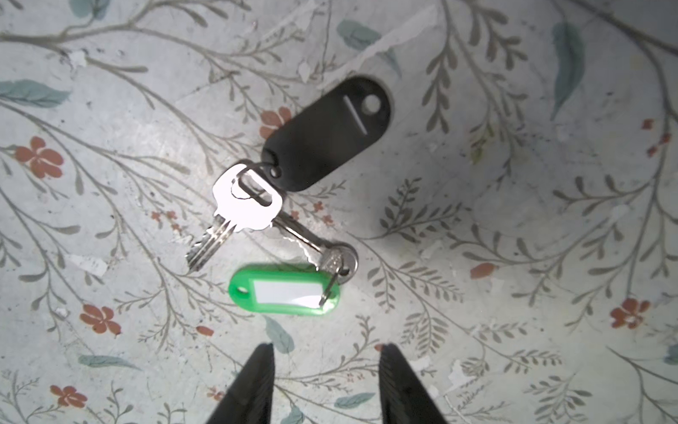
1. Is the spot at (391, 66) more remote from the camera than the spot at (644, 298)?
No.
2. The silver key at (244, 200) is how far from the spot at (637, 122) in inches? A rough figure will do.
6 inches.
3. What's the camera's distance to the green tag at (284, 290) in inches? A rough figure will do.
5 inches.
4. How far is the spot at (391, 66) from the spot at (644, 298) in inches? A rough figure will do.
6 inches.
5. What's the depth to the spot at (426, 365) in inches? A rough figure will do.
6 inches.
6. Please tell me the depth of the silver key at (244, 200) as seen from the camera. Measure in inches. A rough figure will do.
4 inches.
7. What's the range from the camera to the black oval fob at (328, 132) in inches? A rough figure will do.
4 inches.
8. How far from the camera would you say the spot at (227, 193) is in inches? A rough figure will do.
4 inches.
